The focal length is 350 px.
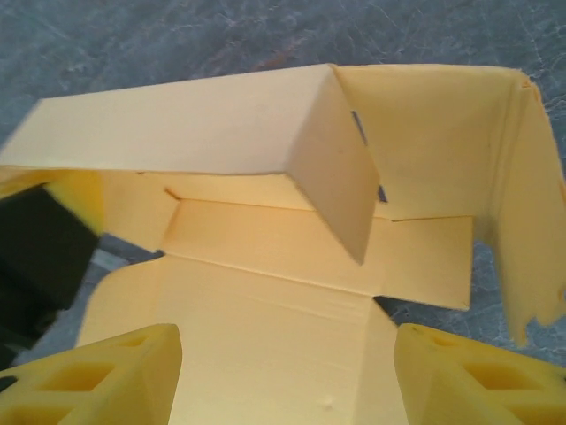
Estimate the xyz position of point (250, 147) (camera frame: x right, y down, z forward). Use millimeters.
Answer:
(-10, -16, 92)

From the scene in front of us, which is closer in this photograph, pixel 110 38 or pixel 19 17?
pixel 110 38

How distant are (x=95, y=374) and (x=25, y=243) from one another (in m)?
0.094

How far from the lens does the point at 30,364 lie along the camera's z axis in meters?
0.069

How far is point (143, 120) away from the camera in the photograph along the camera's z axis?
0.119 m

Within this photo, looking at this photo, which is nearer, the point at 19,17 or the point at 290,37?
the point at 290,37

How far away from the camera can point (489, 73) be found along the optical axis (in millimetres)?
83

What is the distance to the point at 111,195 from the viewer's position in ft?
0.606

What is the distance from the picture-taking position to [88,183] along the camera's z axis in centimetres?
16.6

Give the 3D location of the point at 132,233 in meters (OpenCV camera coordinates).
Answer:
(-0.091, 0.014, 0.203)

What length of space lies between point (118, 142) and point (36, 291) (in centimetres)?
8.0

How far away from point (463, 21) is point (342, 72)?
0.149 metres

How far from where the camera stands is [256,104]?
0.326ft

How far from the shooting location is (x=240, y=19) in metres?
0.259

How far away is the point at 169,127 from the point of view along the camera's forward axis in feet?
0.365

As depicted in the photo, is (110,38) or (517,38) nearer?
(517,38)

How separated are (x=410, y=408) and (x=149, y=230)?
0.179m
